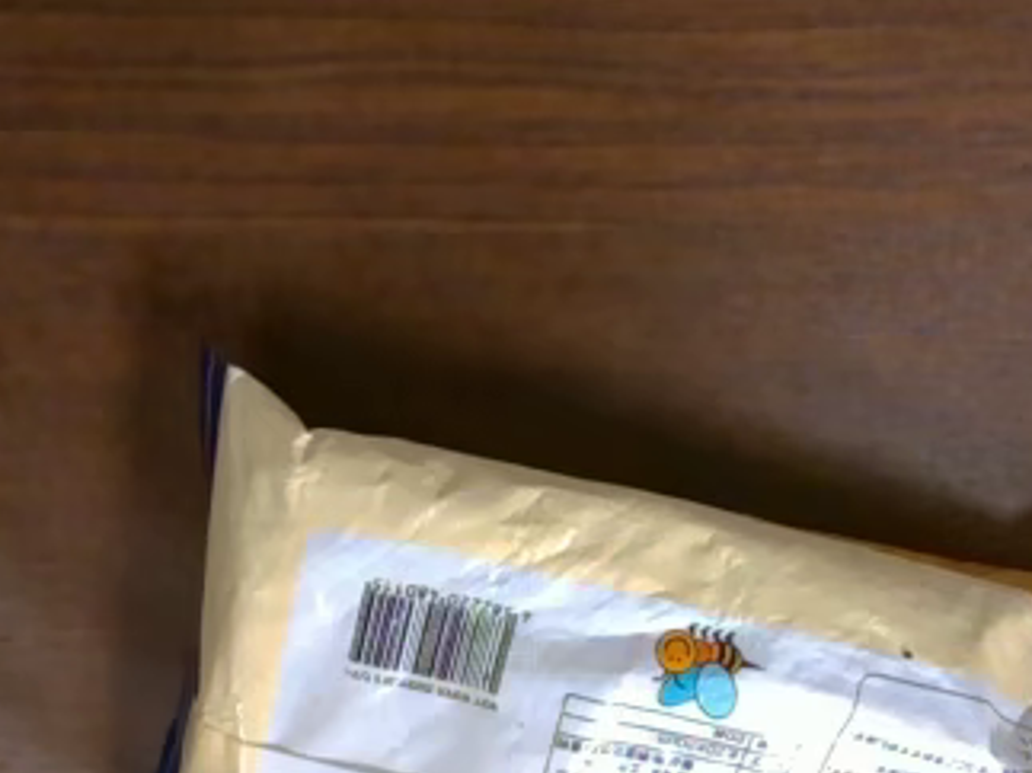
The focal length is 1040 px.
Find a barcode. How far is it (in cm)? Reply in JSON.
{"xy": [429, 634], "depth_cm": 16.7}
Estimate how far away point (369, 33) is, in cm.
16.9
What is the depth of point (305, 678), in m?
0.169
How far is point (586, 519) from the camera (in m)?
0.165
